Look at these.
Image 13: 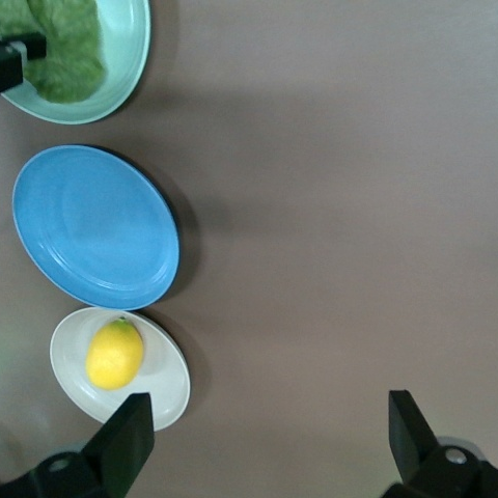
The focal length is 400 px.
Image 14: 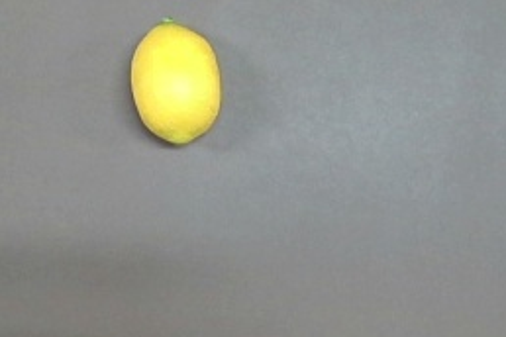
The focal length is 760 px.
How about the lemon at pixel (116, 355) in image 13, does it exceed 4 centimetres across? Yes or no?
yes

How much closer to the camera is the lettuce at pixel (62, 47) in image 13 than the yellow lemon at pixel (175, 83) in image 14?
15.4 centimetres

